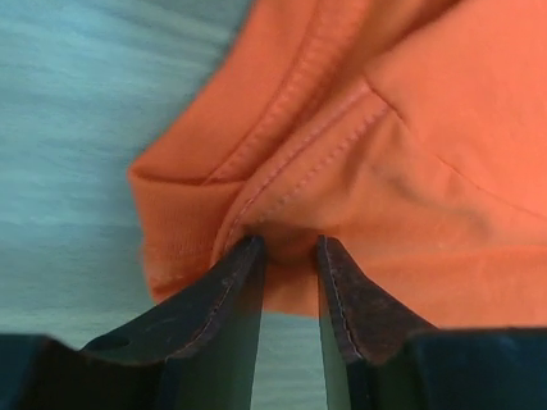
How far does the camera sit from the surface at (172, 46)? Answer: Roughly 13.1 centimetres.
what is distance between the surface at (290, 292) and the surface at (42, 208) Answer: About 7.5 centimetres, straight-line.
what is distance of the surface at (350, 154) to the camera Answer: Looks like 13.5 centimetres.
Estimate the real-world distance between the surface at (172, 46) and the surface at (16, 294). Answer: It's about 8.3 centimetres.
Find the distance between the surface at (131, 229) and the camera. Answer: Close to 14.7 centimetres.
